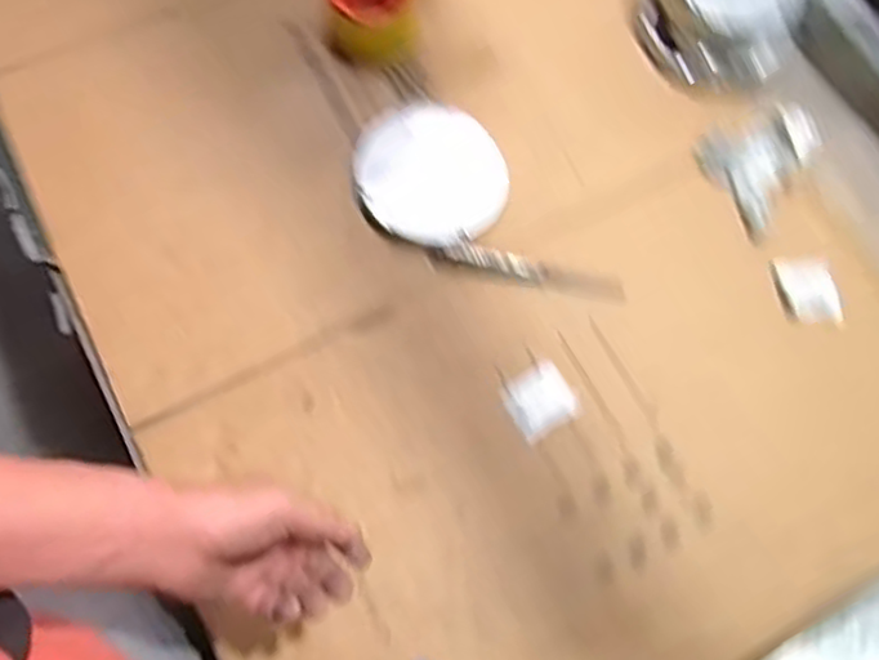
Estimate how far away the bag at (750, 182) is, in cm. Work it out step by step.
Edge pixels: (710, 182), (806, 112)
Actual size parallel to the image plane ≈ 11.7 cm
Size in the image = √((806 - 710)² + (182 - 112)²) = 119 px
Focal length ≈ 800 px
Depth = focal length · actual size / size in the image = 800 · 11.7 / 119 = 78.7 cm
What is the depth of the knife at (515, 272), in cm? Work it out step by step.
Edge pixels: (427, 249), (624, 294)
Actual size parallel to the image plane ≈ 18.9 cm
Size in the image = √((624 - 427)² + (294 - 249)²) = 202 px
Depth = focal length · actual size / size in the image = 800 · 18.9 / 202 = 74.9 cm
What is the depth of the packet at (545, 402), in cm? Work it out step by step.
Edge pixels: (512, 419), (567, 383)
Actual size parallel to the image plane ≈ 5.9 cm
Size in the image = √((567 - 512)² + (419 - 383)²) = 66 px
Depth = focal length · actual size / size in the image = 800 · 5.9 / 66 = 71.5 cm
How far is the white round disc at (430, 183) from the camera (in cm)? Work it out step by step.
Edge pixels: (351, 174), (509, 174)
Actual size parallel to the image plane ≈ 14.8 cm
Size in the image = 509 - 351 = 158 px
Depth = focal length · actual size / size in the image = 800 · 14.8 / 158 = 74.9 cm
